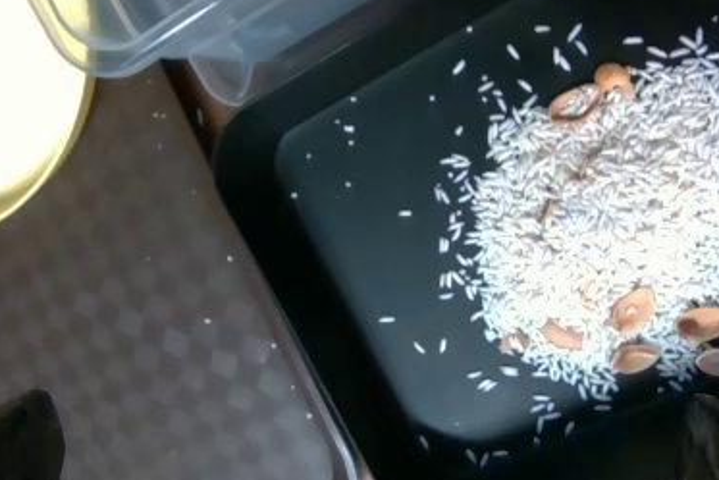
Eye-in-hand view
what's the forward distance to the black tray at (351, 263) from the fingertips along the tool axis 164 mm
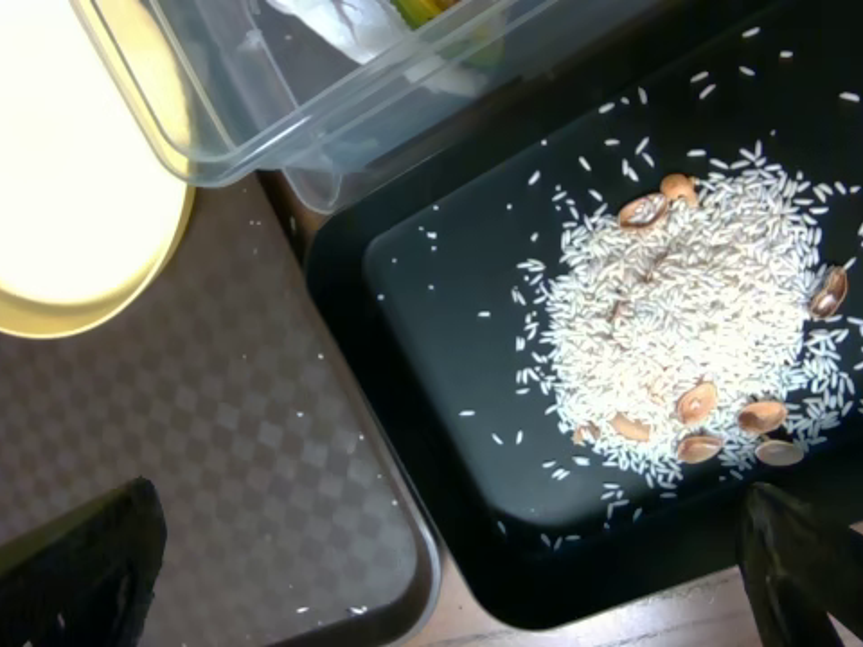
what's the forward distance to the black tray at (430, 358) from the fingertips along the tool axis 165 mm
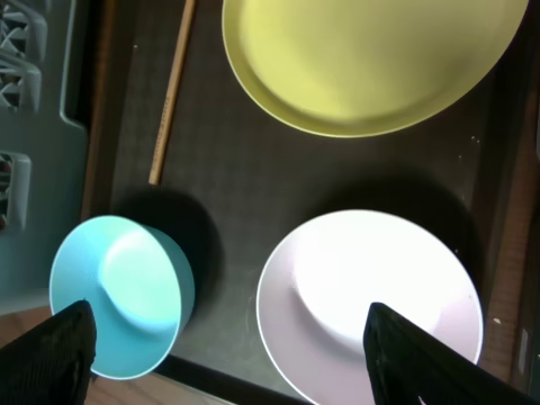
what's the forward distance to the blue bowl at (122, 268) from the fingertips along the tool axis 189 mm
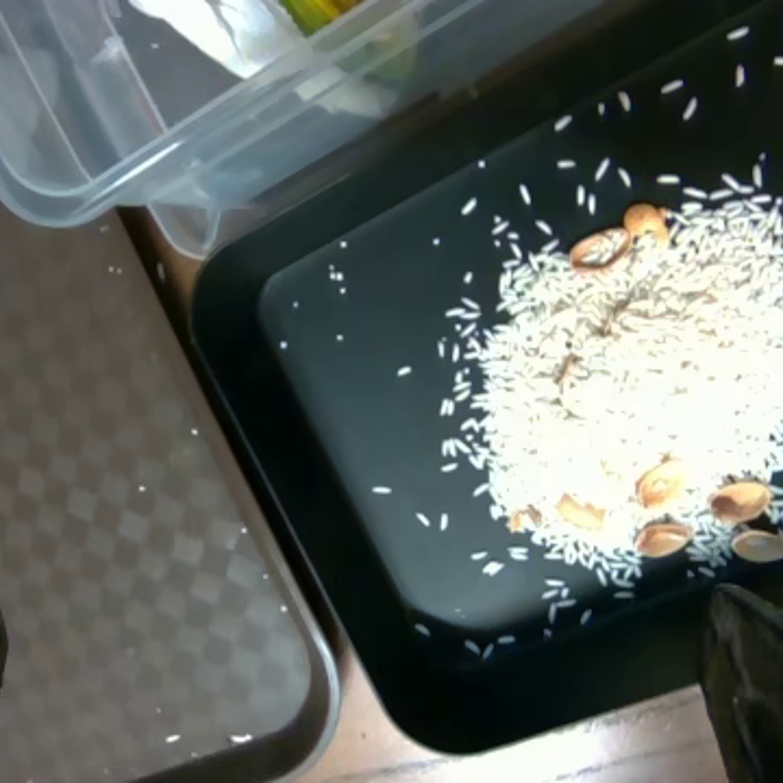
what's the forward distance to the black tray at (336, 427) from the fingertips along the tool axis 164 mm
